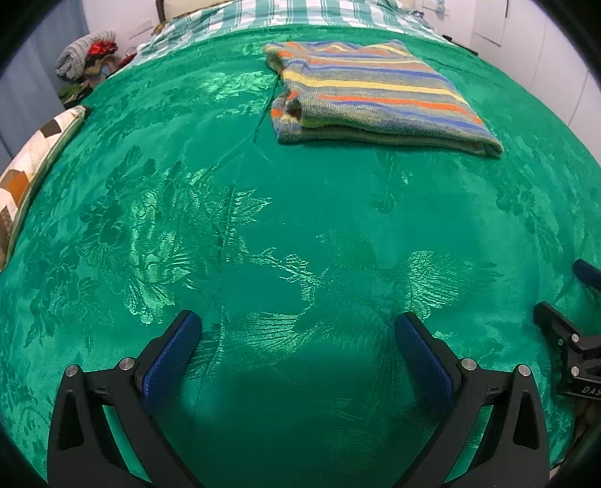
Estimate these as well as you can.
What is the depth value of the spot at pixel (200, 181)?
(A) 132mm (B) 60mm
A
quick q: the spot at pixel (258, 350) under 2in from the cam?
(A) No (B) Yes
A
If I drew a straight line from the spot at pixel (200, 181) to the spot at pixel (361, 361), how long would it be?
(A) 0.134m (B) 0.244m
A
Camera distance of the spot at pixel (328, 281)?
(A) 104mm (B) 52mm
A
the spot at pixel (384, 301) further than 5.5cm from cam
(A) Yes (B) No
A
